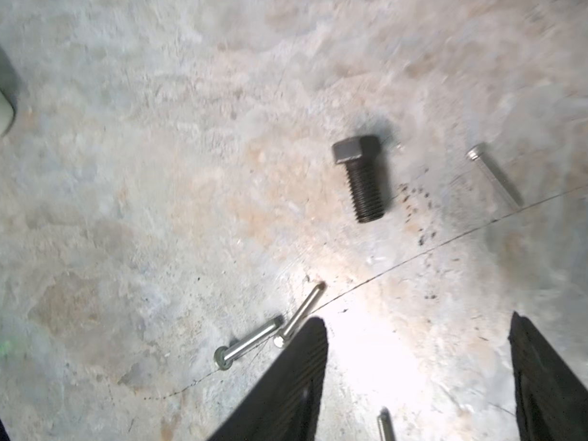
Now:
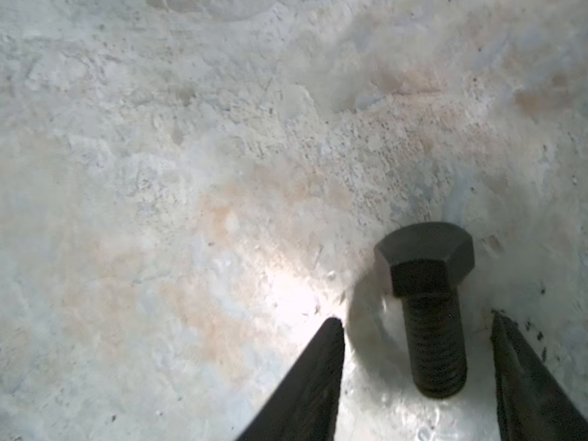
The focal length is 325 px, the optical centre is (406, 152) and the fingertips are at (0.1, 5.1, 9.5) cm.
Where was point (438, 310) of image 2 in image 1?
[359, 168]
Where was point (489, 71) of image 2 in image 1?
[392, 58]
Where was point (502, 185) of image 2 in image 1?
[402, 116]
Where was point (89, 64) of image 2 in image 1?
[188, 84]
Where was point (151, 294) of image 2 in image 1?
[219, 204]
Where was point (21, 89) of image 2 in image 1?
[152, 103]
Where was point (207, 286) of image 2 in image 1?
[249, 195]
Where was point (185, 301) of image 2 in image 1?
[237, 205]
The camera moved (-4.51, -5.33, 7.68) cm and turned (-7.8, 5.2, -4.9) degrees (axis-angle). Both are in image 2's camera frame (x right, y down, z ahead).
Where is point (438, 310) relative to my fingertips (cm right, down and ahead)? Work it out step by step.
Same point in image 1: (359, 168)
Lens distortion: small
With the camera's turn undone = (359, 168) rotated by (7.8, -5.2, 4.9) degrees = (329, 118)
Disparity in y = 118 − 310 = -192 px
Pixels from centre = 118 − 152 = -34 px
Depth = (focal length × move down − pixels from centre × move ahead) / disparity = (325 × (-5.33) − (-34) × 7.68) / (-192) = (-1732.25 − (-261.12)) / (-192) = -1471.13 / (-192) = 7.7 cm
Right of the camera ≈ 0.8 cm
Down from the camera ≈ 3.5 cm
From the fingertips = (right, down, depth) − fingertips = (0.8, 3.5, 7.7) − (0.1, 5.1, 9.5) = (0.7, -1.6, -1.8) cm
Would the fingertips close on that exact spot? no
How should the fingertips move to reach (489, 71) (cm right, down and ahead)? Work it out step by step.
Same point in image 1: (392, 58)
Lens distortion: small
With the camera's turn undone = (392, 58) rotated by (7.8, -5.2, 4.9) degrees = (371, 5)
Disparity in x = 371 − 489 = -118 px
Pixels from centre = 371 − 406 = -35 px
Depth = (focal length × move right − pixels from centre × move ahead) / disparity = (325 × (-4.51) − (-35) × 7.68) / (-118) = (-1465.75 − (-268.8)) / (-118) = -1196.95 / (-118) = 10.1 cm
Right of the camera = (x − centre x) × depth / focal length = (489 − 406) × 10.1 / 325 = 2.6 cm
Down from the camera = (y − centre y) × depth / focal length = (71 − 152) × 10.1 / 325 = -2.5 cm
From the fingertips = (right, down, depth) − fingertips = (2.6, -2.5, 10.1) − (0.1, 5.1, 9.5) = (2.5, -7.6, 0.6) cm
Would the fingertips close on that exact spot? no
